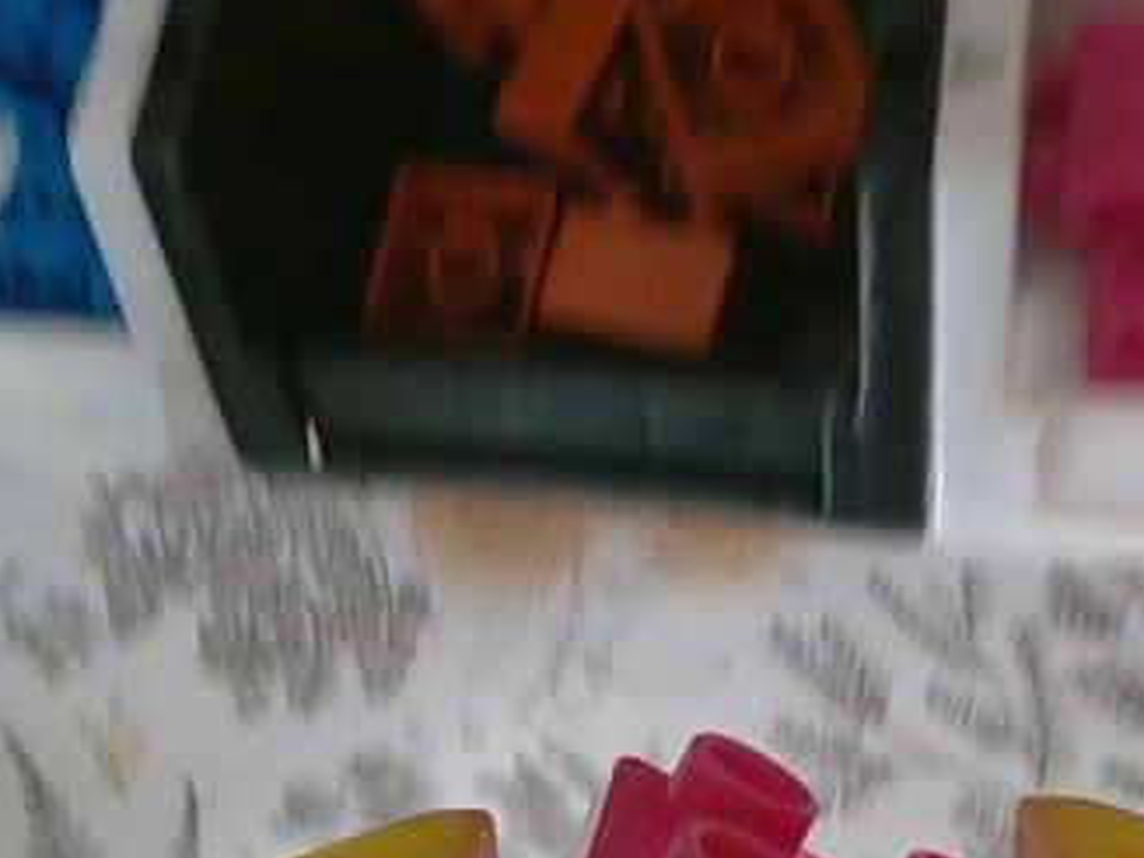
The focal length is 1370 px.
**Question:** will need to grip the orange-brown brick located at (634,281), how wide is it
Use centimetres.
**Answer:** 3.1

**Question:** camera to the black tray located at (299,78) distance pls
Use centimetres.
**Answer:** 23.1

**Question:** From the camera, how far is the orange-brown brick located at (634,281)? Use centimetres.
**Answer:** 23.1

